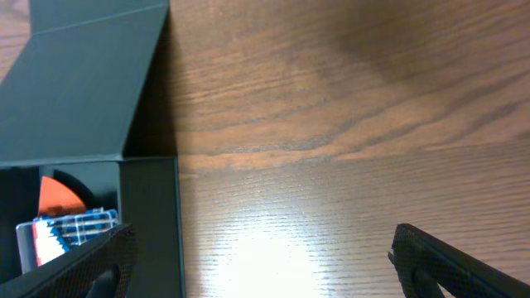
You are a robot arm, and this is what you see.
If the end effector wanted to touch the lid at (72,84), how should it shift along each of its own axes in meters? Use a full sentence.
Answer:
The displacement from the fingertips to the lid at (72,84) in the end-effector frame is 0.20 meters to the left, 0.02 meters up and 0.20 meters forward.
